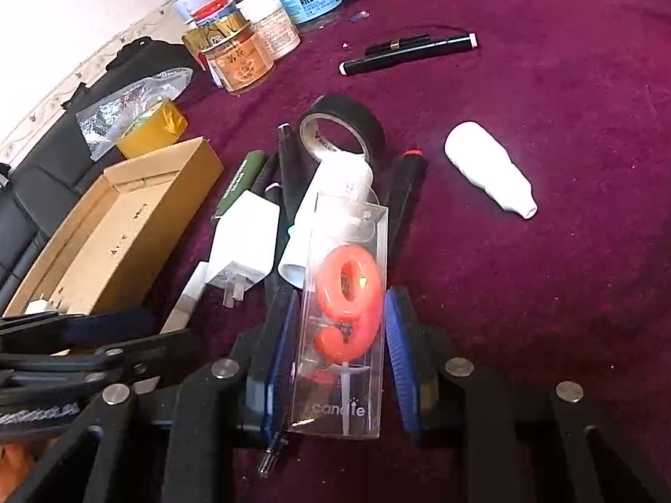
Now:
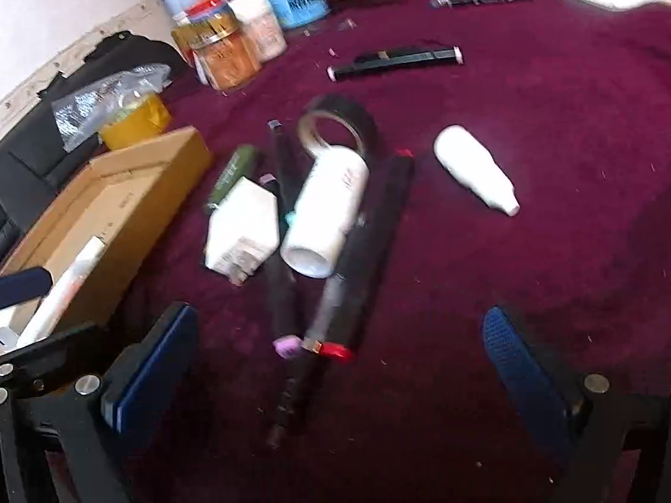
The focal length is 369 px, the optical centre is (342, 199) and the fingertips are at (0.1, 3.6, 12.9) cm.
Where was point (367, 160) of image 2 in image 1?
[371, 164]
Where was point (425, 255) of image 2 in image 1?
[434, 268]
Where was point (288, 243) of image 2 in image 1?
[285, 259]
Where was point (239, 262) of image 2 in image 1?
[233, 282]
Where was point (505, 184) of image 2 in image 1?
[522, 184]
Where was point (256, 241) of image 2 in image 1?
[246, 265]
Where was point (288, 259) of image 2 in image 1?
[286, 276]
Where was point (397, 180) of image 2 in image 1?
[403, 185]
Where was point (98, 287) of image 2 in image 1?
[112, 301]
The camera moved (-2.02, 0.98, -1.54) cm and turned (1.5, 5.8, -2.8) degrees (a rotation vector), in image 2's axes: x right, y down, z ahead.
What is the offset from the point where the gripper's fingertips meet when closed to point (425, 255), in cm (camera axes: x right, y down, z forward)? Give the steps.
Same point in image 1: (434, 268)
Lens distortion: small
Corrected for the turn = (434, 268) rotated by (-1.5, -5.8, 2.8) degrees = (392, 280)
Parallax in x = 392 − 425 = -33 px
Pixels from centre = 392 − 342 = 50 px
Depth = (focal length × move right − pixels from centre × move ahead) ÷ parallax = (369 × (-2.02) − 50 × (-1.54)) ÷ (-33) = (-745.38 − (-77)) ÷ (-33) = -668.38 ÷ (-33) = 20.3 cm
Right of the camera ≈ 4.7 cm
Down from the camera ≈ 3.2 cm
From the fingertips = (right, down, depth) − fingertips = (4.7, 3.2, 20.3) − (0.1, 3.6, 12.9) = (4.6, -0.4, 7.4) cm
Between the fingers? no
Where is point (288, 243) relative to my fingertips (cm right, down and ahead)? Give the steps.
Same point in image 1: (285, 259)
Lens distortion: small
Corrected for the turn = (285, 259) rotated by (-1.5, -5.8, 2.8) degrees = (242, 267)
Parallax in x = 242 − 288 = -46 px
Pixels from centre = 242 − 342 = -100 px
Depth = (focal length × move right − pixels from centre × move ahead) ÷ parallax = (369 × (-2.02) − (-100) × (-1.54)) ÷ (-46) = (-745.38 − 154) ÷ (-46) = -899.38 ÷ (-46) = 19.6 cm
Right of the camera = (x − centre x) × depth ÷ focal length = (288 − 342) × 19.6 ÷ 369 = -2.9 cm
Down from the camera = (y − centre y) × depth ÷ focal length = (243 − 199) × 19.6 ÷ 369 = 2.3 cm
From the fingertips = (right, down, depth) − fingertips = (-2.9, 2.3, 19.6) − (0.1, 3.6, 12.9) = (-3.0, -1.3, 6.7) cm
Between the fingers? no
